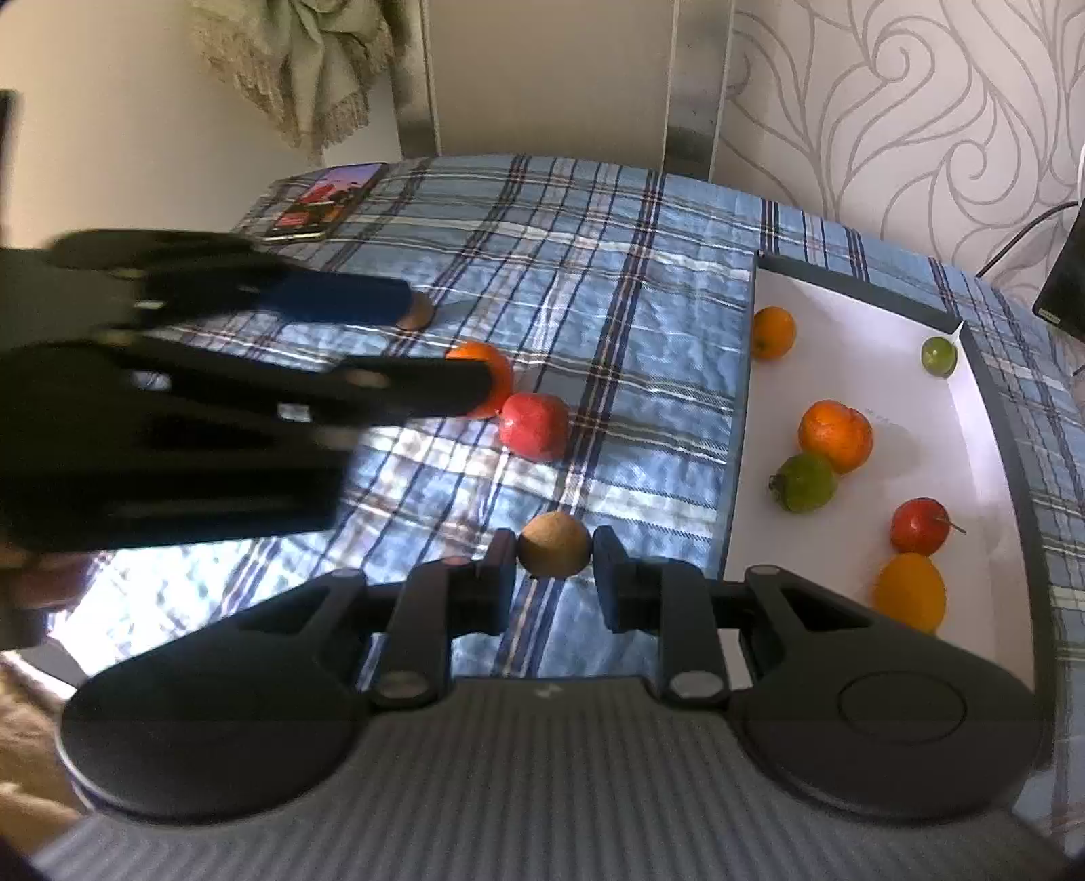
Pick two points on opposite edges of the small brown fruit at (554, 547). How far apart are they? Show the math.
Physical size ≈ 1.9 cm
Edges: (551, 577), (558, 510)
Size in the image = √((558 − 551)² + (577 − 510)²) = 67 px
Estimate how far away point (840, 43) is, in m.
0.356
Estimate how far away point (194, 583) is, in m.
0.185
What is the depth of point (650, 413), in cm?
26.1
